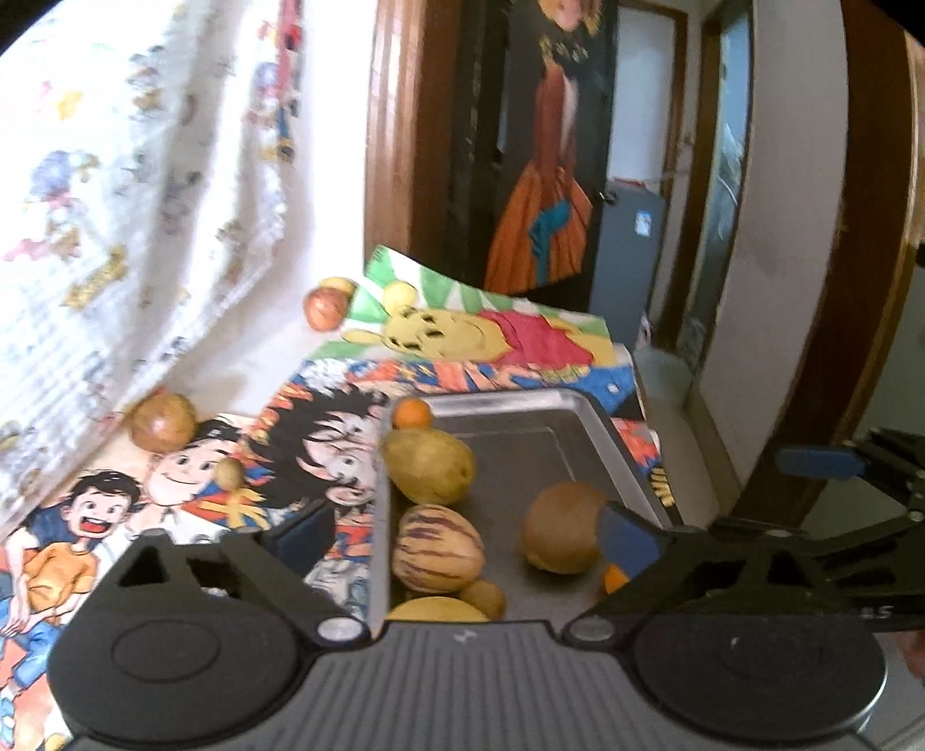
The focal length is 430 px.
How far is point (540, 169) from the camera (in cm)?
96.1
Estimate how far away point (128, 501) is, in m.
0.262
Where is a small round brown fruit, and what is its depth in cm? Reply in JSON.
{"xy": [162, 426], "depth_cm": 30.1}
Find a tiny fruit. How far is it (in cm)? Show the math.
Position in the image: (412, 413)
Endpoints: (393, 414), (431, 412)
Span in the image = sqrt((431 - 393)**2 + (414 - 412)**2) = 38 px
True span ~ 3.3 cm
Depth = focal length * true span / span in the image = 430 * 3.3 / 38 = 37.3 cm
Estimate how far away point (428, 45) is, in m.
0.476
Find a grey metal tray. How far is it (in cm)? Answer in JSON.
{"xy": [537, 439], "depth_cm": 37.3}
